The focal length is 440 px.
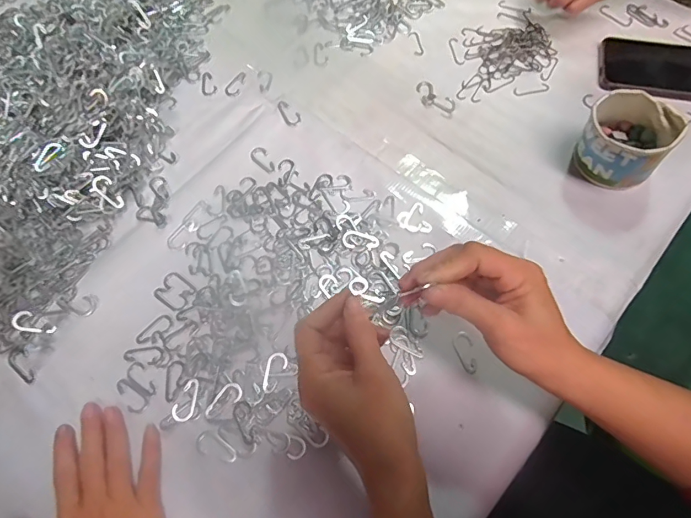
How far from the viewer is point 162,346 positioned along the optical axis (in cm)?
41.3

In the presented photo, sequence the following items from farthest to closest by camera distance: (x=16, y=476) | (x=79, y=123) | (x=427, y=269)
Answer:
(x=79, y=123) → (x=16, y=476) → (x=427, y=269)

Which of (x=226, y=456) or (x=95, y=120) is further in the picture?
(x=95, y=120)

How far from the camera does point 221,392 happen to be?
0.39 m

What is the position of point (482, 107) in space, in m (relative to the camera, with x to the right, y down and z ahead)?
(0.161, -0.179, 0.520)

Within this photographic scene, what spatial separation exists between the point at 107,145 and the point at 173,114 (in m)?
0.09

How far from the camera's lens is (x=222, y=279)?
0.44 meters

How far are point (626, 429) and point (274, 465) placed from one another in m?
0.26

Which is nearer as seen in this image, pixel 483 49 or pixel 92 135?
pixel 92 135

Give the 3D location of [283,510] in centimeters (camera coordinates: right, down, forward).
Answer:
(-4.9, 20.1, 35.4)

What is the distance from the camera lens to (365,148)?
19.71 inches

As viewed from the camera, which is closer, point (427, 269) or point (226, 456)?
point (427, 269)

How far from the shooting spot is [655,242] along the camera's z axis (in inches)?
17.32

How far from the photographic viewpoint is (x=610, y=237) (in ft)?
1.44

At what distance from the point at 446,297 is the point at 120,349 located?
307mm

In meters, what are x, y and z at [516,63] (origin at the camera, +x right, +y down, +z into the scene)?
(0.210, -0.241, 0.543)

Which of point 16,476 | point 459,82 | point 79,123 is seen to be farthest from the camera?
point 459,82

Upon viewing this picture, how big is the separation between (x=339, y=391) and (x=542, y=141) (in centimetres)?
38.5

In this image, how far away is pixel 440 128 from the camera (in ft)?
1.67

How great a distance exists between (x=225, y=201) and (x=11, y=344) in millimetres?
240

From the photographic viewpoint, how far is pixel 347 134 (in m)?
0.51

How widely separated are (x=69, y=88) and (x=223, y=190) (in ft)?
0.65

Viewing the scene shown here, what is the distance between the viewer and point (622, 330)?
4.187ft
